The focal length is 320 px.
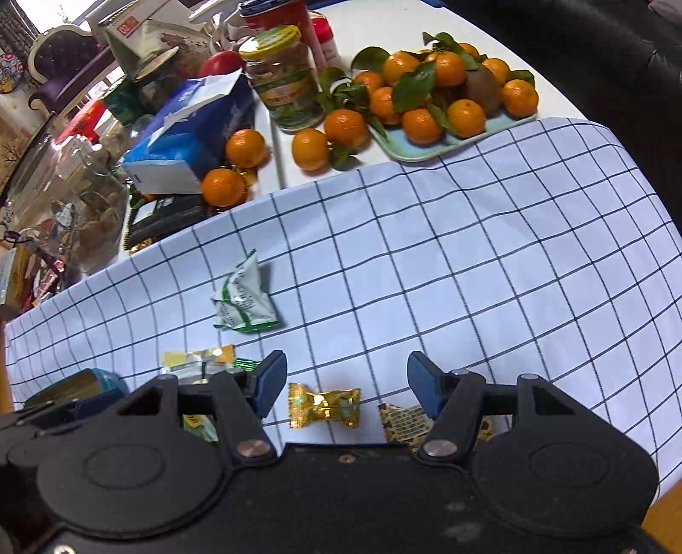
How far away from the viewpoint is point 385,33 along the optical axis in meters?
0.421

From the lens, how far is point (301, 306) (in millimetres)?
262

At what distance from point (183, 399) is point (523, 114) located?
370mm

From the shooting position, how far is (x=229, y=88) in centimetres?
30.0

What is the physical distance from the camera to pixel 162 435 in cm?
5.3

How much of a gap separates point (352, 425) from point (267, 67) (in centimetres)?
33.5

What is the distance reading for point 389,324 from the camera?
0.239m

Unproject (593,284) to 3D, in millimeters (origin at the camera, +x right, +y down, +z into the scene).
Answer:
(204, 3, 208)

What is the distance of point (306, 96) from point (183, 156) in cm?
14.6

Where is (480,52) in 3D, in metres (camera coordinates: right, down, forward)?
(0.196, -0.341, 0.355)

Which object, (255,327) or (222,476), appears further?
(255,327)

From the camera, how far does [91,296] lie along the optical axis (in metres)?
0.286

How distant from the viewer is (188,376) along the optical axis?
9.44 inches

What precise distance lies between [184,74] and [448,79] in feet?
1.197

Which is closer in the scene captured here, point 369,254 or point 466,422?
point 466,422

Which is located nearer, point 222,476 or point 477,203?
point 222,476

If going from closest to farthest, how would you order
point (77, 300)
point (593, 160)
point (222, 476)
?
point (222, 476)
point (593, 160)
point (77, 300)

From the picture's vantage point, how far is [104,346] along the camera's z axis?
11.63 inches

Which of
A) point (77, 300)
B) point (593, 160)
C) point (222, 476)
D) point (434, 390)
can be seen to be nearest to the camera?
point (222, 476)

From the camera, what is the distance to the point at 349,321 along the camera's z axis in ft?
0.811

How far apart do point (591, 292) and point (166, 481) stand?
0.287m

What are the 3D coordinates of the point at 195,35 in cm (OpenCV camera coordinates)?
(-28.1, -45.0, 40.1)

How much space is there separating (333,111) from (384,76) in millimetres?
69
